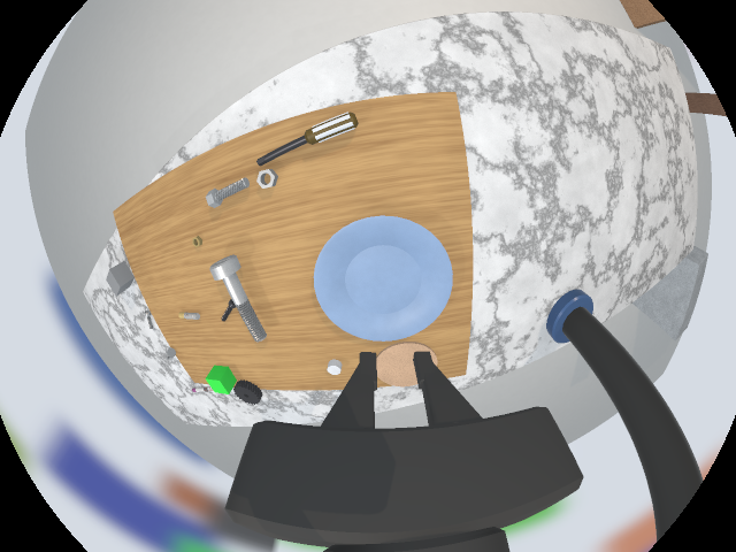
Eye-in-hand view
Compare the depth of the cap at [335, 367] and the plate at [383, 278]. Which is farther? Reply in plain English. Given the cap at [335, 367] and the plate at [383, 278], the farther one from the lens is the cap.
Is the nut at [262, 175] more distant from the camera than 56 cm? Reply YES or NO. NO
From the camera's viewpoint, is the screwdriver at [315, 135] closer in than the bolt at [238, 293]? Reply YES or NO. YES
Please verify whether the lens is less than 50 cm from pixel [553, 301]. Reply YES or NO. YES
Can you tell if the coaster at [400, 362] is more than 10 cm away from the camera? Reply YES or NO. YES
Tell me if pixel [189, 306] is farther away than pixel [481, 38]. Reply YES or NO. YES
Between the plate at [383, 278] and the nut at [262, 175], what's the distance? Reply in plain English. The vector from the plate at [383, 278] to the nut at [262, 175] has a length of 17.6 cm.
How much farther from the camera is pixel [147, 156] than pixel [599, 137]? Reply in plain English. The extra depth of pixel [147, 156] over pixel [599, 137] is 77.9 cm.
